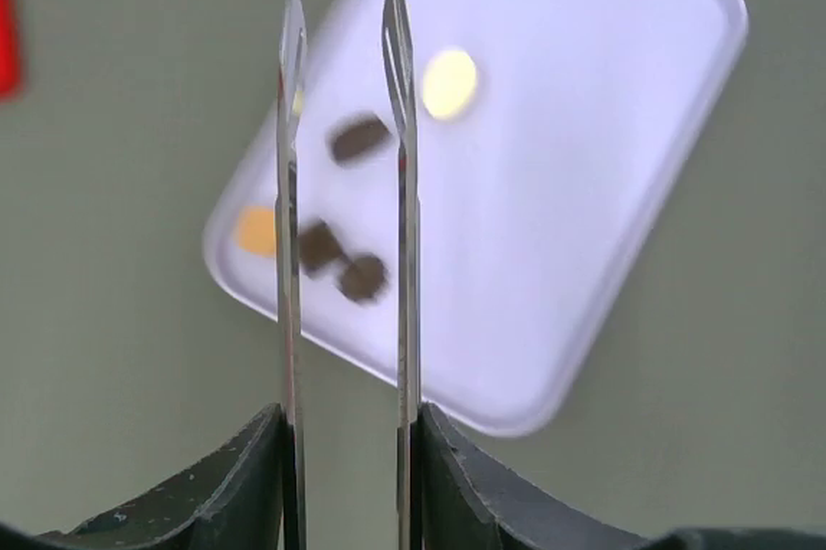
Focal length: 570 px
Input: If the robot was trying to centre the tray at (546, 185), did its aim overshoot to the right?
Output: no
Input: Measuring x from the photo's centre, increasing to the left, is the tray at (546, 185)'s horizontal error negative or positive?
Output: negative
